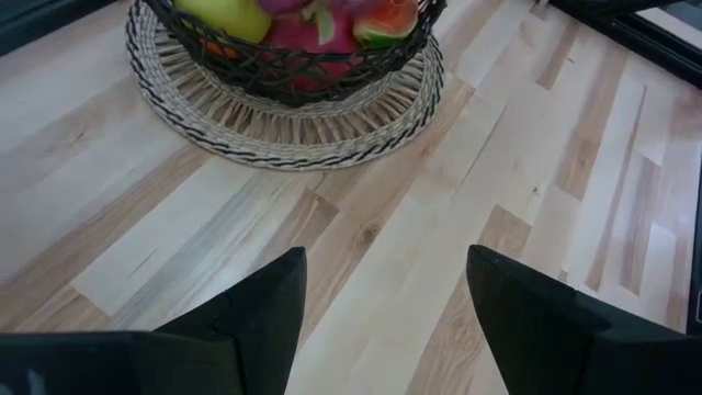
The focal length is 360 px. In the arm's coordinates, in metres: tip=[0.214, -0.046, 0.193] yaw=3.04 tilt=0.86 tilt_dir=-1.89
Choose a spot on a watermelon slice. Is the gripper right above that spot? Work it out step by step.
Watermelon slice: pixel (381, 27)
Spot straight below the gripper: (306, 340)
Offset right in the picture ≈ 0.029 m
Offset up in the picture ≈ 0.218 m
Picture right, in the arm's axes = (cos(yaw), sin(yaw)) = (cos(3.04), sin(3.04)) = (-0.995, 0.101)
Picture up, in the arm's axes = (-sin(yaw), cos(yaw)) = (-0.101, -0.995)
Move = offset right × picture right + offset up × picture up = 0.029 × (-0.995, 0.101) + 0.218 × (-0.101, -0.995) = (-0.051, -0.214) m
New position = tip + move = (0.214, -0.046) + (-0.051, -0.214) = (0.163, -0.260) m
Distance to move = √((-0.051)² + (-0.214)²) = 0.220 m
Lined up (within 0.02 m)? 0.220 ≥ 0.02, so no
